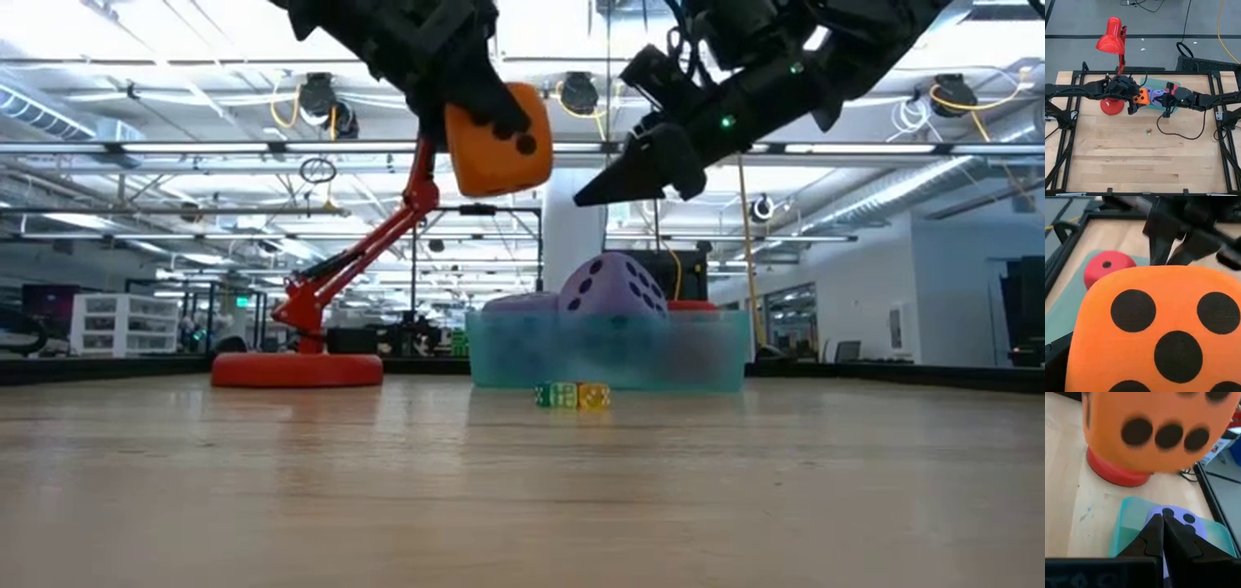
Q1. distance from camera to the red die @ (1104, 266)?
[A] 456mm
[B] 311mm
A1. [B]

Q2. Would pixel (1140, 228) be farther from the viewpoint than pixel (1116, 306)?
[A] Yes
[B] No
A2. [A]

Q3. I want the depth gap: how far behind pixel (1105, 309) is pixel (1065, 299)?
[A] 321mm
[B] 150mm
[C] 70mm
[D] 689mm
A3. [A]

